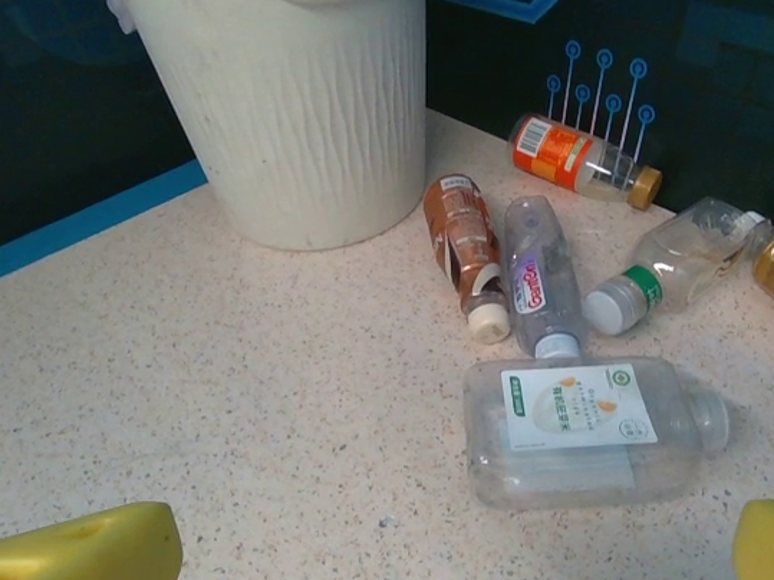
To back the gripper away from the brown bottle seen at 463,243 along the image's horizontal axis, should it move left or right?
left
Is the gripper located left or right of the purple-labelled bottle seen at 537,279 in the camera view?
left
So if the arm pushes the gripper 780 mm forward, do the fingertips end up past the purple-labelled bottle seen at 537,279 or not? Reply YES or NO.
YES
